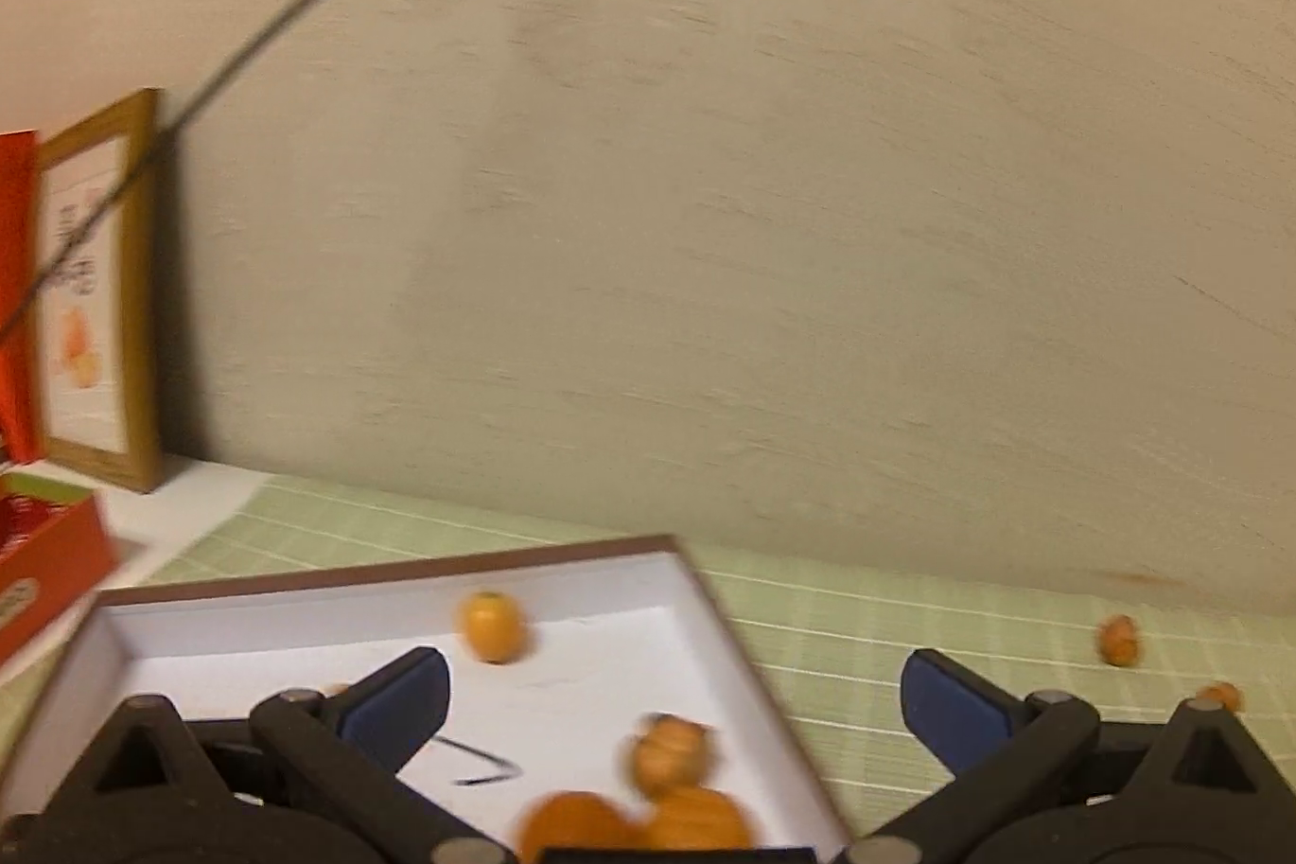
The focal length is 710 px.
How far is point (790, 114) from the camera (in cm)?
35.2
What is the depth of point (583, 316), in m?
0.43
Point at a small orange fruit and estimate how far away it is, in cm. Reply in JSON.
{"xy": [494, 625], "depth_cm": 32.3}
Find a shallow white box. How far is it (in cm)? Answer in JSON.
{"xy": [630, 633], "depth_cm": 36.1}
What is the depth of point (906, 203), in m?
0.36
